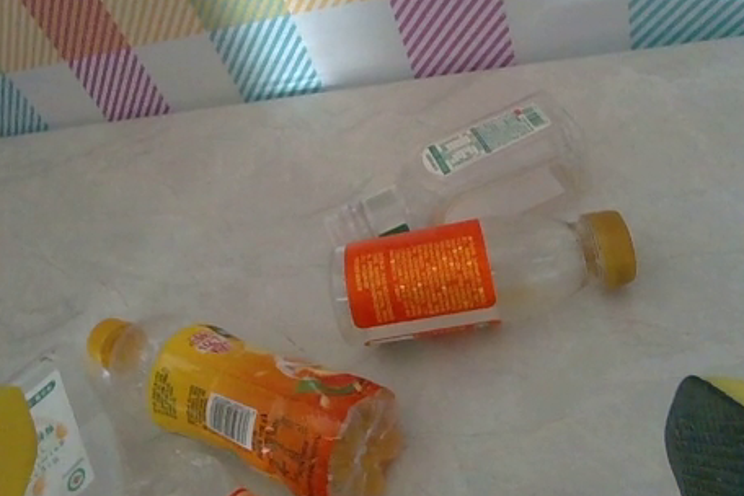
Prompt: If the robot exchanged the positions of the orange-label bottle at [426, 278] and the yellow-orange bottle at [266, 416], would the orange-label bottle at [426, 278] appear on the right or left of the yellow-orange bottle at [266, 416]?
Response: left

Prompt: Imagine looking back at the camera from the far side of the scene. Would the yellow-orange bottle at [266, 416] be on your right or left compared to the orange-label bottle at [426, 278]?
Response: right

